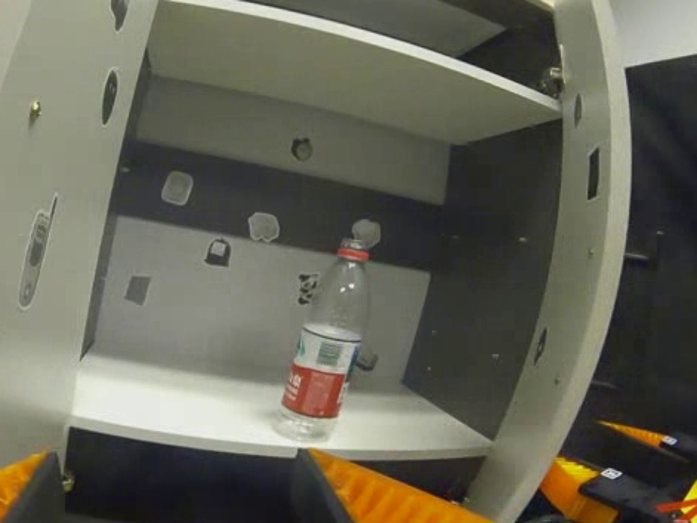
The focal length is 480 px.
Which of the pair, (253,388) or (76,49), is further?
(253,388)

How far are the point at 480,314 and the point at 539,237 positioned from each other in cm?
14.8

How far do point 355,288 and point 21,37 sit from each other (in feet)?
1.238

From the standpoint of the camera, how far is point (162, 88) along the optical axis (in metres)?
0.611

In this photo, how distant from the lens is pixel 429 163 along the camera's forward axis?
2.500ft

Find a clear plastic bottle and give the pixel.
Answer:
(323, 342)

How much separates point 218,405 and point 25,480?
15.62 inches

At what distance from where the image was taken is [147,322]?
2.045ft

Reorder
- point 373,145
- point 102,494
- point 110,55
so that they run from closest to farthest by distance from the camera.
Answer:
point 110,55 < point 102,494 < point 373,145

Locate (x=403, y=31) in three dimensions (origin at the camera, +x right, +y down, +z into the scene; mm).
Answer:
(116, -404, 681)

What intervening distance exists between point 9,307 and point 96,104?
0.150 metres

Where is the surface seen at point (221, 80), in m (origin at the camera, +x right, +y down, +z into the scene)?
(-0.168, -0.292, 0.610)

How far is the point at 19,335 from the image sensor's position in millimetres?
178

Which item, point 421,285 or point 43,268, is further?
point 421,285

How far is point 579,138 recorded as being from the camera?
48.3 centimetres

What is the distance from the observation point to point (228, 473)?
0.632m

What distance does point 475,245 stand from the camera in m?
0.673

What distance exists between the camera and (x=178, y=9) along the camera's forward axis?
1.285 feet
